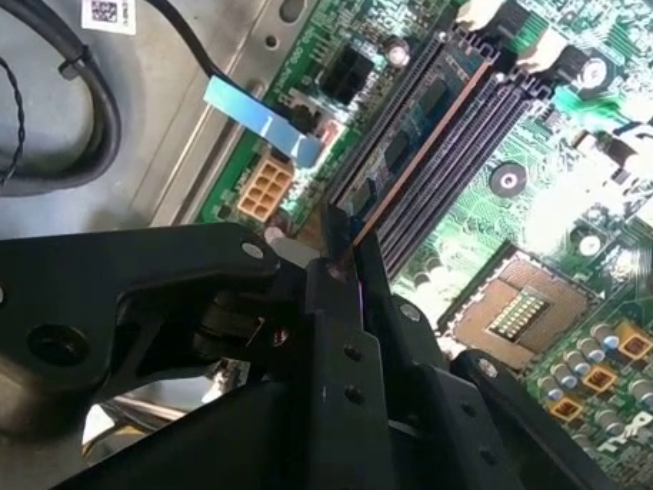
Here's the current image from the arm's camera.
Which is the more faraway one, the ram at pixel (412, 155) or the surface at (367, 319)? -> The ram at pixel (412, 155).
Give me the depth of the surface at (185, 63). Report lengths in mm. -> About 176 mm.
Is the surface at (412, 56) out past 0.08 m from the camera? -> Yes.
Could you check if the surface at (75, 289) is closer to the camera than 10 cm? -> Yes.
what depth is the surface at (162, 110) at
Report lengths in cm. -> About 18.2 cm.
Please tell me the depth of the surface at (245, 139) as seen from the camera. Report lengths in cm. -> About 17.4 cm.
